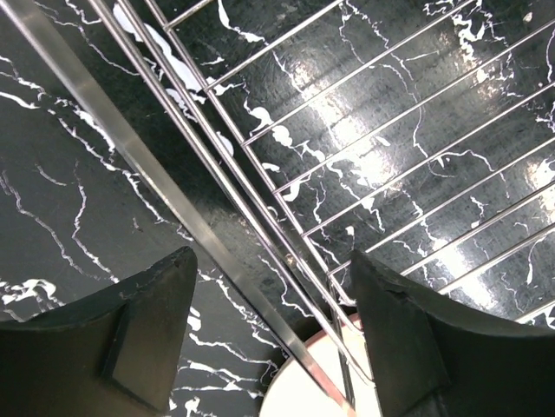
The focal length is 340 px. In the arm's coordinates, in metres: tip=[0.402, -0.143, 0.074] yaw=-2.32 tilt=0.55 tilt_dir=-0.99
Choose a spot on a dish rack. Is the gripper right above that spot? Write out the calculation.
Dish rack: pixel (299, 261)
Where the gripper would land: (261, 213)
Gap right in the image ~ 0.022 m
Gap up in the image ~ -0.030 m
Image right, in the arm's axes = (cos(yaw), sin(yaw)) = (cos(-2.32), sin(-2.32)) = (-0.681, -0.732)
Image up, in the arm's axes = (-sin(yaw), cos(yaw)) = (0.732, -0.681)
Move = gap right * image right + gap up * image up = 0.022 * (-0.681, -0.732) + (-0.030) * (0.732, -0.681) = (-0.037, 0.004) m
Target = tip + move = (0.402, -0.143) + (-0.037, 0.004) = (0.365, -0.139) m
Distance to move = sqrt((-0.037)**2 + 0.004**2) = 0.037 m
Lined up (within 0.02 m)? 0.037 >= 0.02, so no
